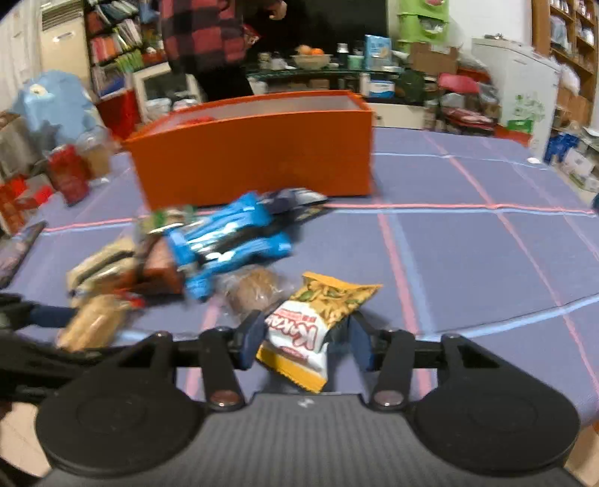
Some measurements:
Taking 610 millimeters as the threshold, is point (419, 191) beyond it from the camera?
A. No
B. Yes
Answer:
A
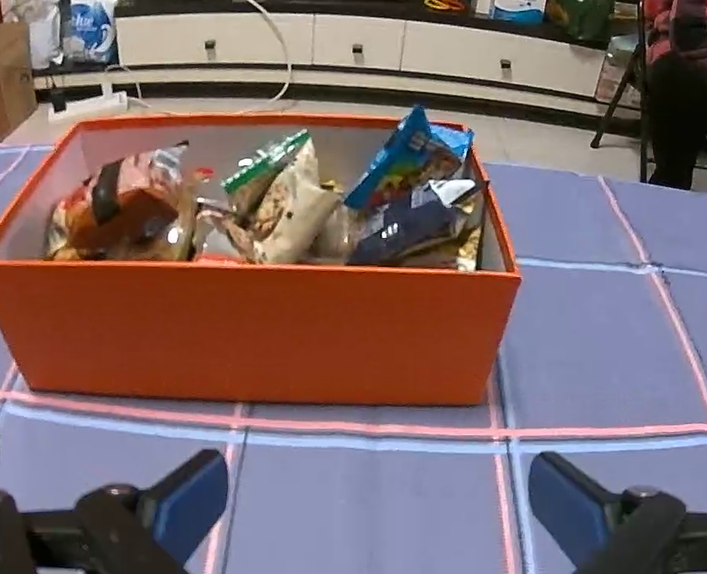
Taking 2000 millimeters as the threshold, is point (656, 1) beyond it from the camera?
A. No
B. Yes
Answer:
A
